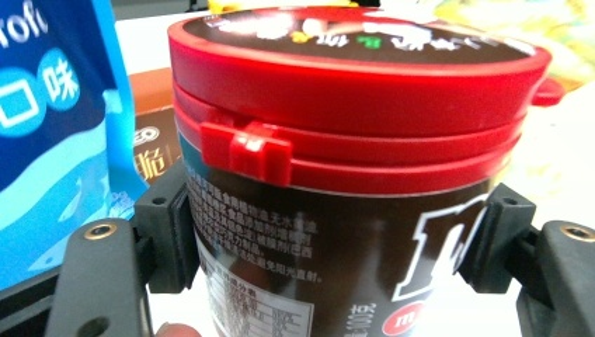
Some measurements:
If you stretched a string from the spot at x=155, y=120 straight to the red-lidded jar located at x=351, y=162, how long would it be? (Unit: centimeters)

14.7 centimeters.

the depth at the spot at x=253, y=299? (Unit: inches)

2.5 inches.

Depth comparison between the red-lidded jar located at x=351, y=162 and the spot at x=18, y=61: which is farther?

The spot at x=18, y=61.

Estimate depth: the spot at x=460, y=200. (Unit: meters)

0.052 meters.

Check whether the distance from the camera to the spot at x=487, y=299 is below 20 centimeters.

Yep.

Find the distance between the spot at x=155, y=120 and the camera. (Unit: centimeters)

16.2 centimeters.

